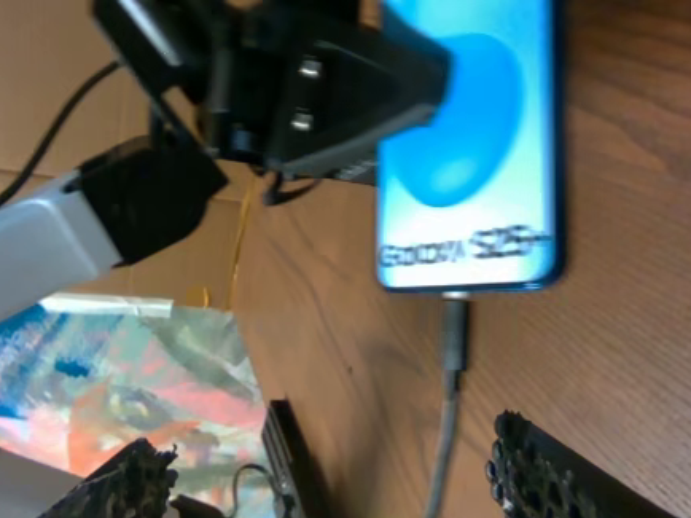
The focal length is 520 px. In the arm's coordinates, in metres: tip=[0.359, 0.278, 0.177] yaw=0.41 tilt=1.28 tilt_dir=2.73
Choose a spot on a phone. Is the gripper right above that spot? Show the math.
Phone: at (470, 198)
Spot straight below the gripper: right of the picture
Gap right in the picture ≈ -0.015 m
Gap up in the picture ≈ 0.080 m
Picture right, in the arm's axes = (cos(yaw), sin(yaw)) = (cos(0.41), sin(0.41)) = (0.917, 0.399)
Picture up, in the arm's axes = (-sin(yaw), cos(yaw)) = (-0.399, 0.917)
Move = gap right · picture right + gap up · picture up = -0.015 · (0.917, 0.399) + 0.080 · (-0.399, 0.917) = (-0.046, 0.067) m
New position = tip + move = (0.359, 0.278) + (-0.046, 0.067) = (0.313, 0.345) m
Length of the move = √((-0.046)² + 0.067²) = 0.081 m
Lined up (within 0.02 m)? 0.081 ≥ 0.02, so no
